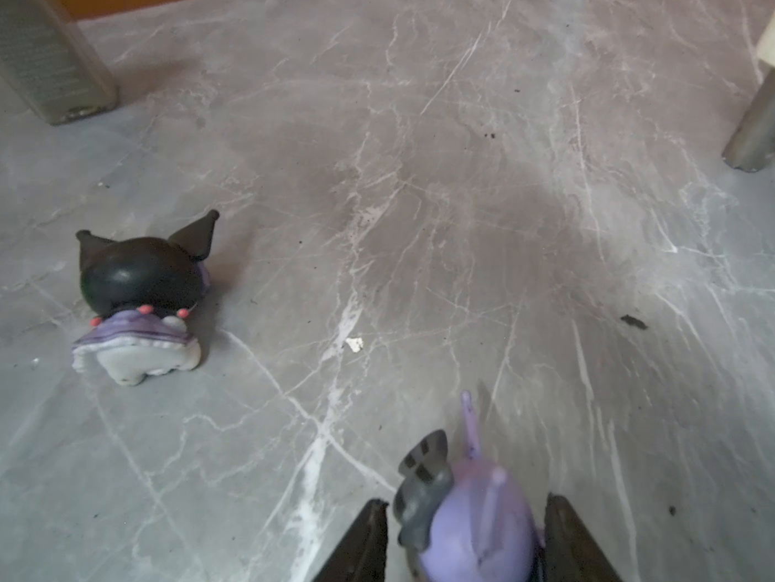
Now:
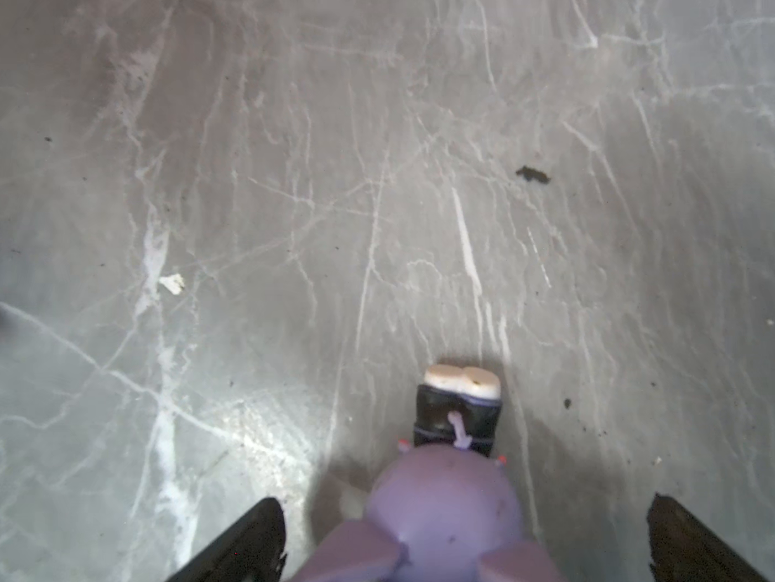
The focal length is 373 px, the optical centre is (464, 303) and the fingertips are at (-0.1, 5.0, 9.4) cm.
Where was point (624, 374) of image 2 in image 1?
[724, 494]
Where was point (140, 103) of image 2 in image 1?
[365, 233]
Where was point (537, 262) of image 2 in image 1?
[639, 384]
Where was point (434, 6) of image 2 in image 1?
[564, 214]
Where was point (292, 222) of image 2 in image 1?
[451, 320]
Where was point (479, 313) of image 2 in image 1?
[591, 414]
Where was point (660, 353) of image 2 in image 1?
[756, 482]
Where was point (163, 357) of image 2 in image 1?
[332, 395]
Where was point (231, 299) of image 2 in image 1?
[395, 363]
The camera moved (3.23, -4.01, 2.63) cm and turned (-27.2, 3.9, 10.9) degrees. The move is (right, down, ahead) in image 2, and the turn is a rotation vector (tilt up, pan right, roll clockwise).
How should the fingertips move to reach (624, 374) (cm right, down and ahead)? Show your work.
Match in image 1: (724, 494)
Lens distortion: small
Without the rotation = (724, 494) rotated by (27.2, -3.9, -10.9) degrees = (680, 257)
Shift in y = 257 − 374 = -117 px
Pixels from centre = 257 − 303 = -46 px
Depth = (focal length × move down − pixels from centre × move ahead) ÷ shift = (373 × (-4.01) − (-46) × 2.63) ÷ (-117) = (-1495.73 − (-120.98)) ÷ (-117) = -1374.75 ÷ (-117) = 11.8 cm
Right of the camera ≈ 5.1 cm
Down from the camera ≈ 2.1 cm
From the fingertips = (right, down, depth) − fingertips = (5.1, 2.1, 11.8) − (-0.1, 5.0, 9.4) = (5.2, -2.9, 2.4) cm
Would closing now pinch that exact spot? no
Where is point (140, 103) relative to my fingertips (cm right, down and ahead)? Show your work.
Match in image 1: (365, 233)
Lens distortion: small
Without the rotation = (365, 233) rotated by (27.2, -3.9, -10.9) degrees = (276, 41)
Shift in x = 276 − 140 = 136 px
Pixels from centre = 276 − 464 = -188 px
Depth = (focal length × move right − pixels from centre × move ahead) ÷ shift = (373 × 3.23 − (-188) × 2.63) ÷ 136 = (1204.79 − (-494.44)) ÷ 136 = 1699.23 ÷ 136 = 12.5 cm
Right of the camera ≈ -10.9 cm
Down from the camera ≈ -6.2 cm
From the fingertips = (right, down, depth) − fingertips = (-10.9, -6.2, 12.5) − (-0.1, 5.0, 9.4) = (-10.8, -11.2, 3.1) cm
Would closing now pinch that exact spot? no
